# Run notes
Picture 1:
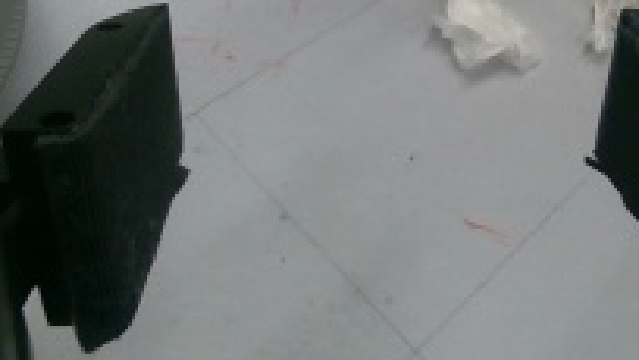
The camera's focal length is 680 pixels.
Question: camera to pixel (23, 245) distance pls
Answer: 80mm

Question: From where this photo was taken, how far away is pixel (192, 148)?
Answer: 198mm

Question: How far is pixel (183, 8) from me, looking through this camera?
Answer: 223mm

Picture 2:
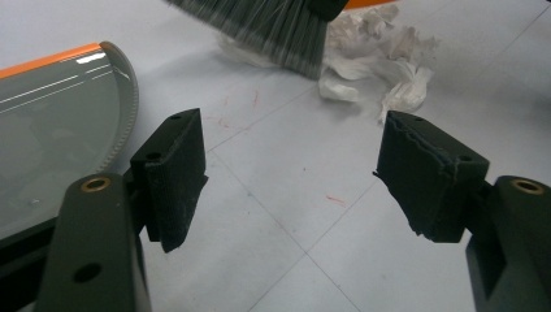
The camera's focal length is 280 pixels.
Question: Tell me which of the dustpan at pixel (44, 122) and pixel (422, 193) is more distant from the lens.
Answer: the dustpan at pixel (44, 122)

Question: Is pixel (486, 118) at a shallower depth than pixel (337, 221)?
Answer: no

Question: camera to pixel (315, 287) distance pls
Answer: 157mm

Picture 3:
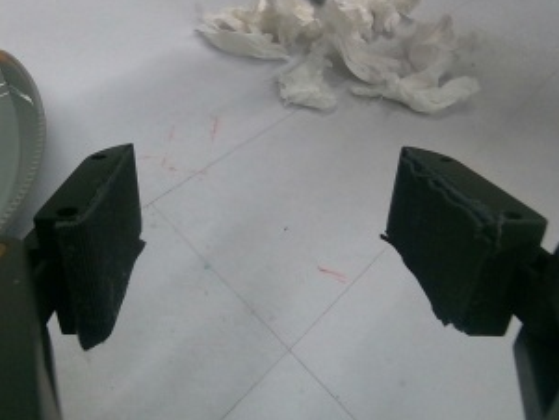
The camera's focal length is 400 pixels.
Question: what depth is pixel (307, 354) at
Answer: 167mm

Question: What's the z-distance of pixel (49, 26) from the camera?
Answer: 246mm

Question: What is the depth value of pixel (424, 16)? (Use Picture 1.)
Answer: 234mm

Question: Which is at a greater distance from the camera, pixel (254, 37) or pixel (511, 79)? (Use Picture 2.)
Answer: pixel (511, 79)

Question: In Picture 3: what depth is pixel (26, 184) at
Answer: 152mm

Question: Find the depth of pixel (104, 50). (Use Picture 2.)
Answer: 223mm

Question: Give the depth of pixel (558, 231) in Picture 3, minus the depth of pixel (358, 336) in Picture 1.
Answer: 60mm

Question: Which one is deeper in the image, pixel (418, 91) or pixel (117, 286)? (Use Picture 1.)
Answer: pixel (418, 91)

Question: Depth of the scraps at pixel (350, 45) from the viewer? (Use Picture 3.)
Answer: 296mm

